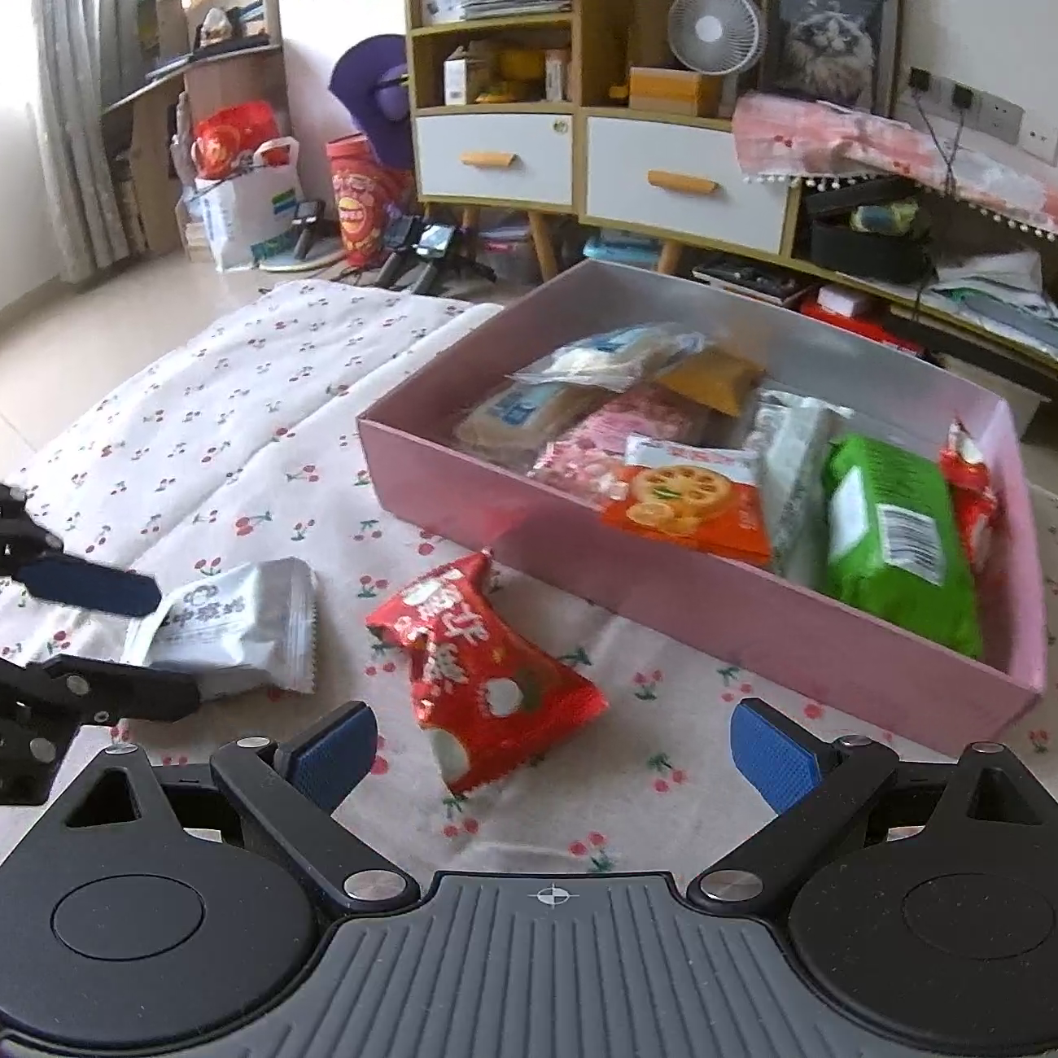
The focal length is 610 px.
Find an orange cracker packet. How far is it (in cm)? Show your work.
Pixel: (682, 494)
Edge pixels: (619, 476), (760, 510)
Size in the image = sqrt((760 - 619)^2 + (510 - 476)^2) = 145 px
Real size ≈ 4.6 cm
Depth = focal length * real size / size in the image = 610 * 4.6 / 145 = 19.4 cm
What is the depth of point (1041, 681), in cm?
13.9
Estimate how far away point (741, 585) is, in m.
0.172
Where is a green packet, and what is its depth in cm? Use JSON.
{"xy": [899, 563], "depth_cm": 16.7}
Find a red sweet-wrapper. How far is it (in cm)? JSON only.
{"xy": [492, 699], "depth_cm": 16.9}
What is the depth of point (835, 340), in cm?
28.6
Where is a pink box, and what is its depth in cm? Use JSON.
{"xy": [749, 618], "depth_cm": 17.9}
